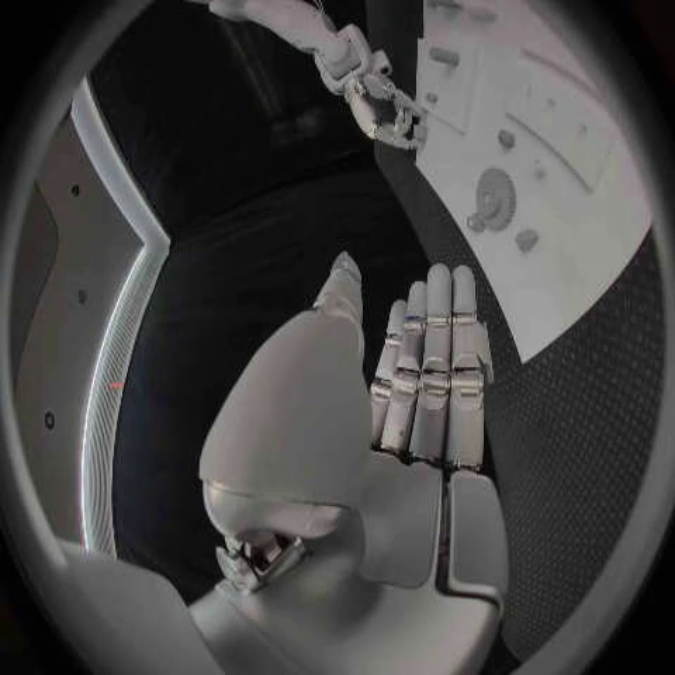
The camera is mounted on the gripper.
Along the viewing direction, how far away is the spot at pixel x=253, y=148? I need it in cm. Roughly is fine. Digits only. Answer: 100
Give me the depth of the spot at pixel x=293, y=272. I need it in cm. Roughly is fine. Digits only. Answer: 89
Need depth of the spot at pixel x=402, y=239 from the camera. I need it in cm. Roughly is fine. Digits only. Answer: 89
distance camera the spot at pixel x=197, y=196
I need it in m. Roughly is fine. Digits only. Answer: 1.14
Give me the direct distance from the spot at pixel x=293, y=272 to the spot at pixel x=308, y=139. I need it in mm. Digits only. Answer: 821
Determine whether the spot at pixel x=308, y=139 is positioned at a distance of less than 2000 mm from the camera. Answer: yes
